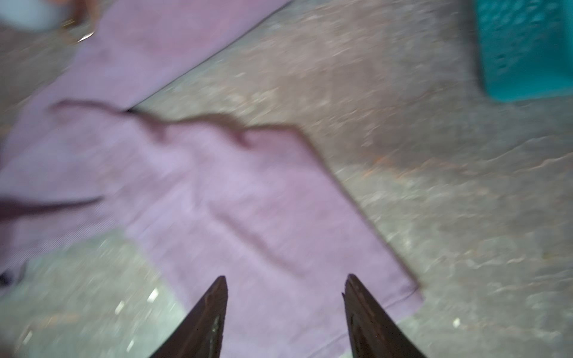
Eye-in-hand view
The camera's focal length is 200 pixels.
Identify whether the trousers at (232, 191) is left or right of the gripper in the image.
left
Where along the depth axis is the trousers at (232, 191), counting from the camera? I need it in cm. Roughly is fine. Number only.
23
